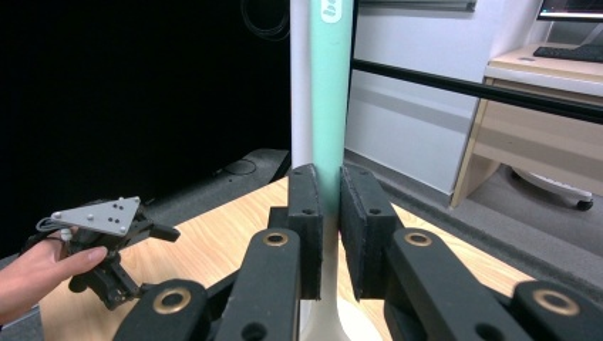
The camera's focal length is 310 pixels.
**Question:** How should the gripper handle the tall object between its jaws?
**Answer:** Grip it gently from both sides and keep it upright so it doesn't tip over.

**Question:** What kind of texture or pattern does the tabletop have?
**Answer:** Light wood grain

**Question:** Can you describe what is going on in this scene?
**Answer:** A black gripper in the foreground has its jaws around a tall upright object over a wooden table. On the left, a hand holds another black mechanical device with a metal plate on it. Behind the table there is a dark area on one side and a desk with a keyboard and part of a screen on the other.

**Question:** What's the range from the camera to point [361, 104]?
**Answer:** approximately 6.0 feet

